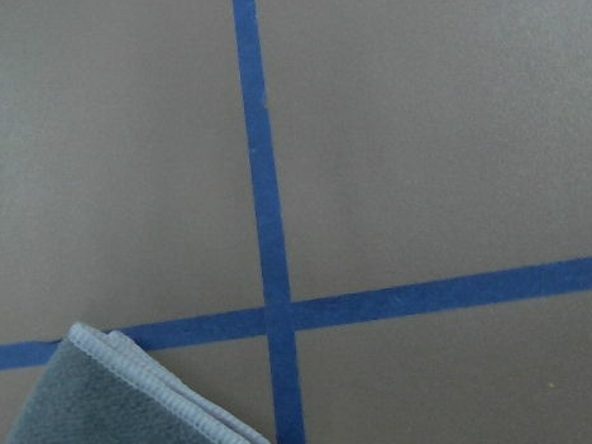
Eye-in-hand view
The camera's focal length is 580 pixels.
Is the spot at (17,8) nearer to the camera than the spot at (534,60), or the other way round?
=> the spot at (534,60)
Is the spot at (270,15) nearer to the camera than the spot at (536,323), or the other way round?
=> the spot at (536,323)
Is the spot at (386,351) nearer to the camera than the spot at (229,10), or the other way round?
=> the spot at (386,351)
